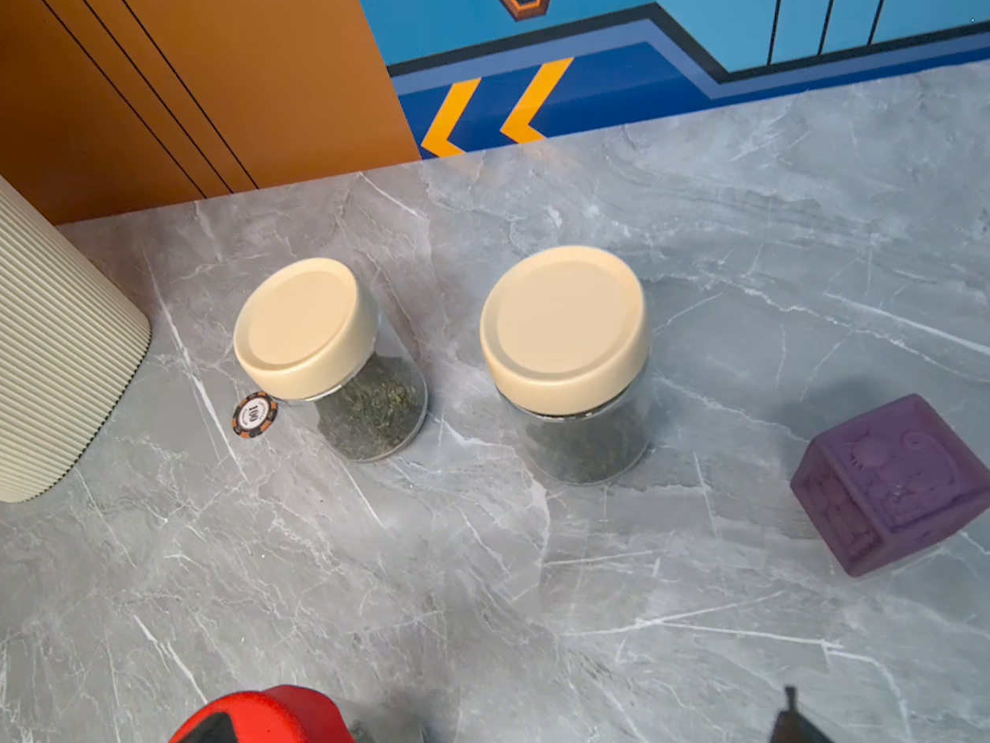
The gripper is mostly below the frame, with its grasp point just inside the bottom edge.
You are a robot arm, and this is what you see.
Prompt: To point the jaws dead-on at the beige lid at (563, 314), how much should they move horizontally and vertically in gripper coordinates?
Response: right 2.7 centimeters / up 2.2 centimeters

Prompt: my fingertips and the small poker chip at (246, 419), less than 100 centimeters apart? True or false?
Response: true

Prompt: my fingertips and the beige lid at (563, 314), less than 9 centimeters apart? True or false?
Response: false

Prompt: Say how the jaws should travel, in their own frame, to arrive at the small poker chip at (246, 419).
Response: left 21.3 centimeters / down 9.6 centimeters / forward 33.2 centimeters

